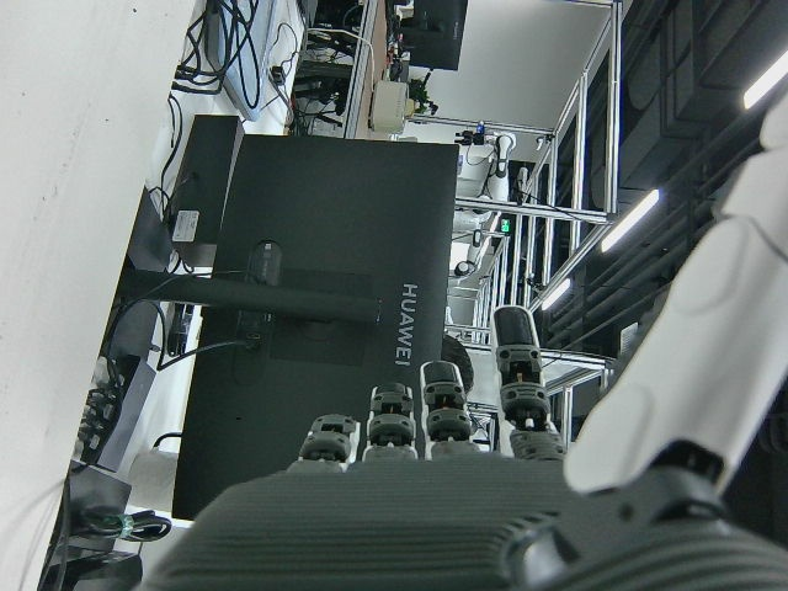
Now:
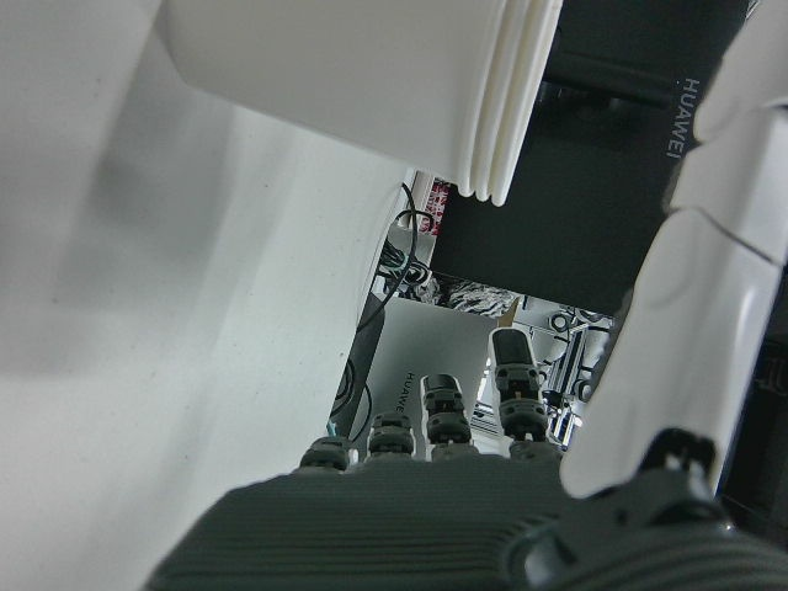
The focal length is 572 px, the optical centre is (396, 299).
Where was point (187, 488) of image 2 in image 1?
out of view
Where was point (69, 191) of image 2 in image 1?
out of view
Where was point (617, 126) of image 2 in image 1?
[344, 339]
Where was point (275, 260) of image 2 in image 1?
out of view
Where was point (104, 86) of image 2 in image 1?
out of view
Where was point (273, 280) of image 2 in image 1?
out of view
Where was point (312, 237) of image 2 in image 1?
out of view
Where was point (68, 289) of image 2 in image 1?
out of view
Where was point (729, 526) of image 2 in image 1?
on the gripper
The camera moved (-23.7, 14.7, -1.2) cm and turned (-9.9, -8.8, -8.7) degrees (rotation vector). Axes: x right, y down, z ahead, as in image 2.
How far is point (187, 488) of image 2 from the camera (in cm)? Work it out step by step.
Same point in image 1: out of view, so can't triangulate
Estimated depth ≈ 29.7 cm
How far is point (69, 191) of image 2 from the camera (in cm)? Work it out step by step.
Same point in image 1: out of view, so can't triangulate
Estimated depth ≈ 16.4 cm
